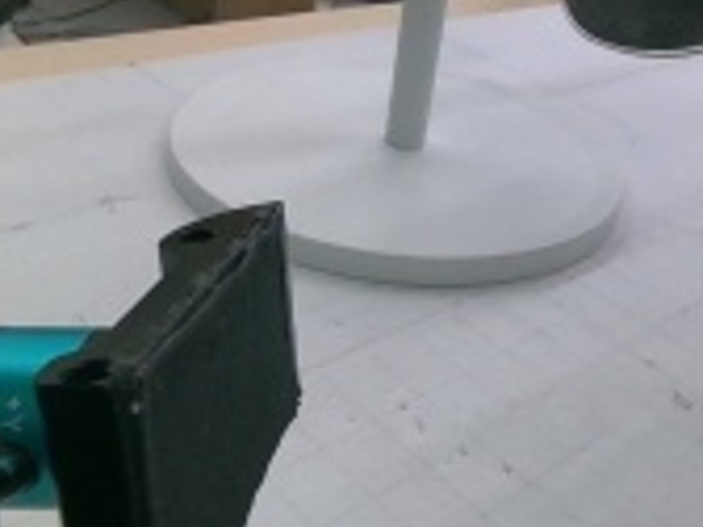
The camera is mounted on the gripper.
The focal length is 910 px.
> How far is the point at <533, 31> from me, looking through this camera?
~634 mm
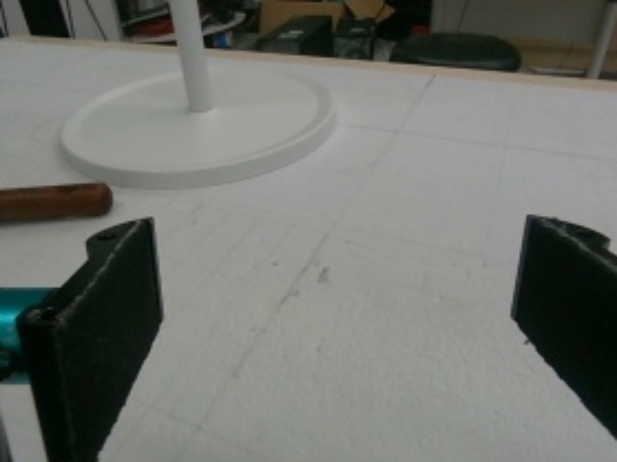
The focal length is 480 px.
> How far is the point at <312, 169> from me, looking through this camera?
~307 mm
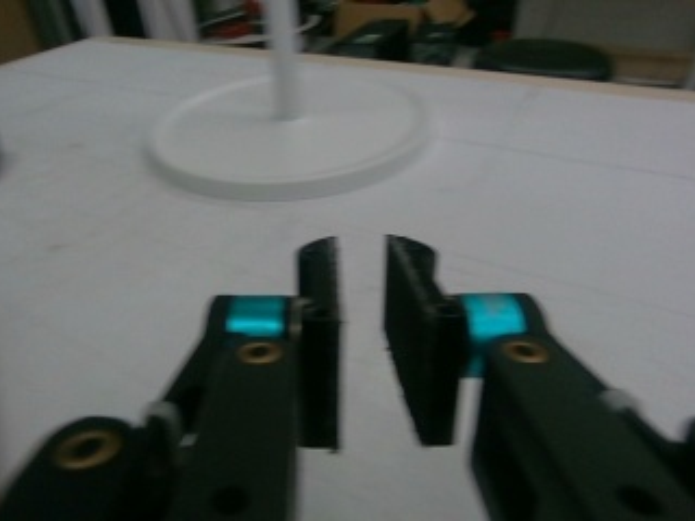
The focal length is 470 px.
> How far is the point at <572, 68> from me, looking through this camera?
~1087 mm
